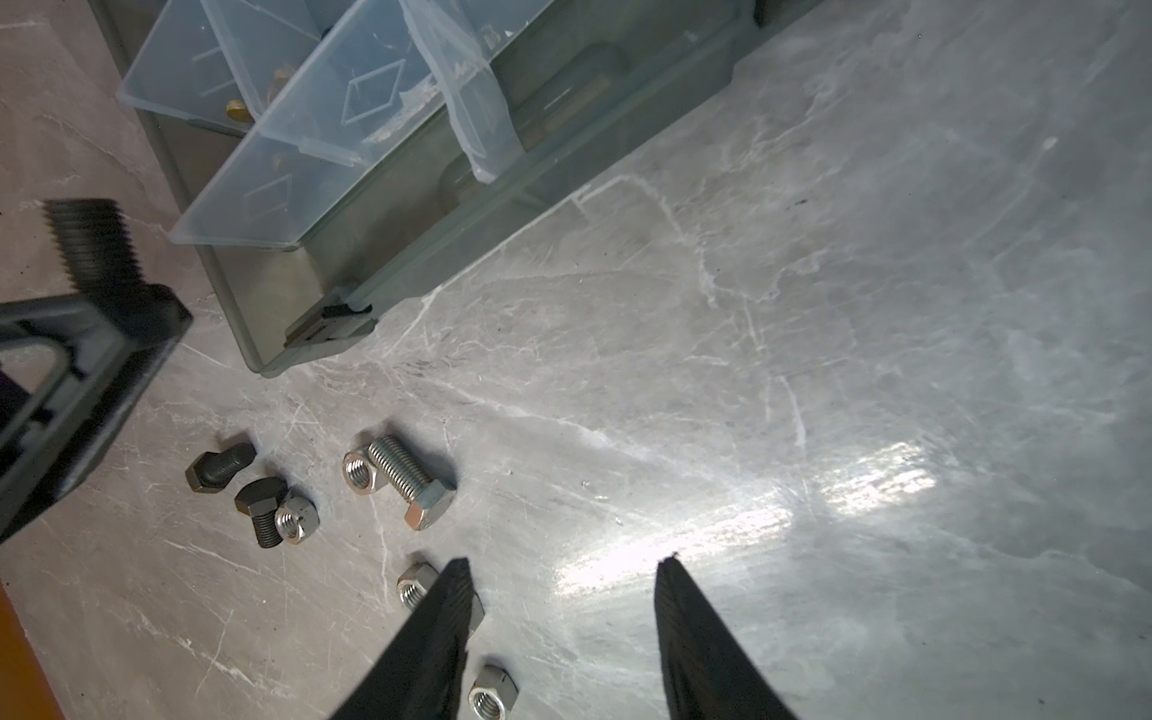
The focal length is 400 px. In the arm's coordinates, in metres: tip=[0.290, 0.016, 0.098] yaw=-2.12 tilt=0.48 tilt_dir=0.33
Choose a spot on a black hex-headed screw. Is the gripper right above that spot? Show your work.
Black hex-headed screw: pixel (261, 496)
Going straight down, the gripper lands at: (642, 444)
Error right in the picture ≈ -0.237 m
Error up in the picture ≈ -0.063 m
Picture right, in the arm's axes = (cos(yaw), sin(yaw)) = (cos(-2.12), sin(-2.12)) = (-0.522, -0.853)
Picture up, in the arm's axes = (-sin(yaw), cos(yaw)) = (0.853, -0.522)
Move = error right · picture right + error up · picture up = -0.237 · (-0.522, -0.853) + (-0.063) · (0.853, -0.522) = (0.070, 0.235) m
Target = tip + move = (0.290, 0.016) + (0.070, 0.235) = (0.360, 0.251) m
Distance to move = √(0.070² + 0.235²) = 0.245 m
Lined up (within 0.02 m)? 0.245 ≥ 0.02, so no
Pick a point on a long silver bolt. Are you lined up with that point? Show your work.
Long silver bolt: pixel (381, 458)
Going straight down, the gripper lands at: (642, 444)
Error right in the picture ≈ -0.135 m
Error up in the picture ≈ -0.023 m
Picture right, in the arm's axes = (cos(yaw), sin(yaw)) = (cos(-2.12), sin(-2.12)) = (-0.522, -0.853)
Picture up, in the arm's axes = (-sin(yaw), cos(yaw)) = (0.853, -0.522)
Move = error right · picture right + error up · picture up = -0.135 · (-0.522, -0.853) + (-0.023) · (0.853, -0.522) = (0.051, 0.127) m
Target = tip + move = (0.290, 0.016) + (0.051, 0.127) = (0.341, 0.143) m
Distance to move = √(0.051² + 0.127²) = 0.137 m
Lined up (within 0.02 m)? 0.137 ≥ 0.02, so no
